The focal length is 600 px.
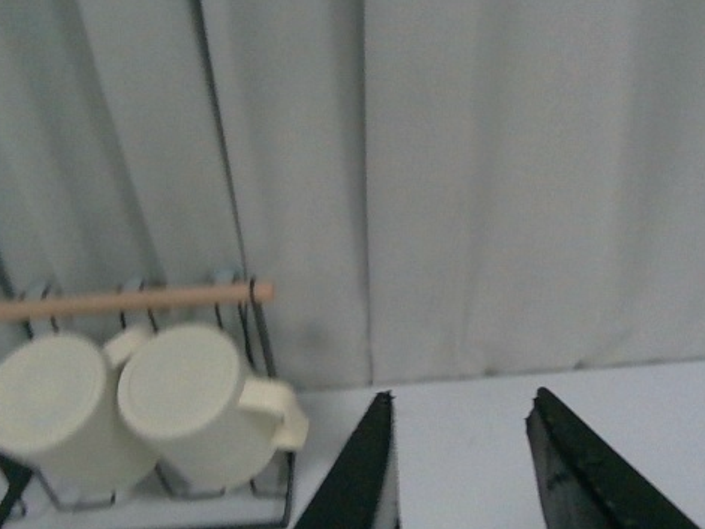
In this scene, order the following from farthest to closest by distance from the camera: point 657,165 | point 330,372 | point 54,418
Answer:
point 330,372, point 657,165, point 54,418

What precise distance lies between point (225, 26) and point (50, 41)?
4.39 inches

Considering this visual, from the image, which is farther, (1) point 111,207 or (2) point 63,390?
(1) point 111,207

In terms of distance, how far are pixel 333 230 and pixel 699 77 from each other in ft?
0.918

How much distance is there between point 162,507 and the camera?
1.541ft

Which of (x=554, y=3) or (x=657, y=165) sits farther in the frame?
(x=657, y=165)

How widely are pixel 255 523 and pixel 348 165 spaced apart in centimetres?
27.5

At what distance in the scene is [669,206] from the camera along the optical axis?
44.7 centimetres

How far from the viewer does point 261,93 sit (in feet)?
1.277

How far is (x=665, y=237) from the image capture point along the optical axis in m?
0.464

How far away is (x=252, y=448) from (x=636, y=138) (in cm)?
34.4

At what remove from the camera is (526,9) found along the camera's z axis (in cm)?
36.7

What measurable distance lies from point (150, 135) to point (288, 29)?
0.116 m

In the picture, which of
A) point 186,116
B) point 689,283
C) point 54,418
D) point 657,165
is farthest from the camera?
point 689,283

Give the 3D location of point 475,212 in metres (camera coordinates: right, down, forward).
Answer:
(0.093, -0.040, 0.448)

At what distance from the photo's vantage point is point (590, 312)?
514 mm

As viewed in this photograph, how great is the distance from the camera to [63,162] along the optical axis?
41.7 centimetres

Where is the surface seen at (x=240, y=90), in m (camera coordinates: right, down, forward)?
(-0.071, -0.111, 0.385)

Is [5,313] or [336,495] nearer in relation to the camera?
[336,495]

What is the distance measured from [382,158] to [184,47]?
0.144 m

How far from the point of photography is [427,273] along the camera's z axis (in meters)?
0.482

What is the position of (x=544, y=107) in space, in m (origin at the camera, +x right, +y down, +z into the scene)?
(0.132, -0.108, 0.403)

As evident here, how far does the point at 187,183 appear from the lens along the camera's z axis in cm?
42.5
